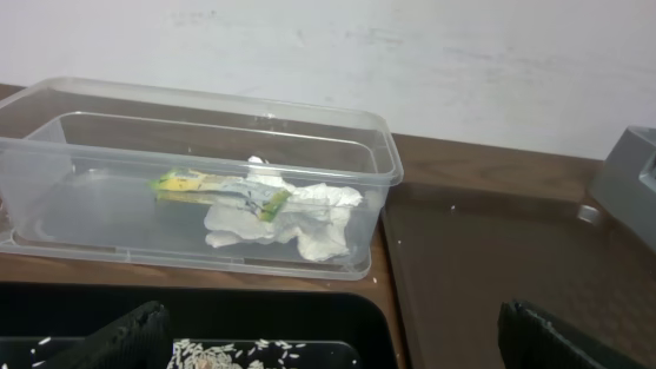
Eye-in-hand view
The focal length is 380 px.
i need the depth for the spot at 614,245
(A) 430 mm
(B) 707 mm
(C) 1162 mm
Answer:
A
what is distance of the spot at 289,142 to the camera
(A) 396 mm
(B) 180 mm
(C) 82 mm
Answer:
A
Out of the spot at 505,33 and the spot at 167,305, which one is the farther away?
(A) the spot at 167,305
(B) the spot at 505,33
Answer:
B
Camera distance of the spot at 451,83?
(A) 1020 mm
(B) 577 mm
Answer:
B
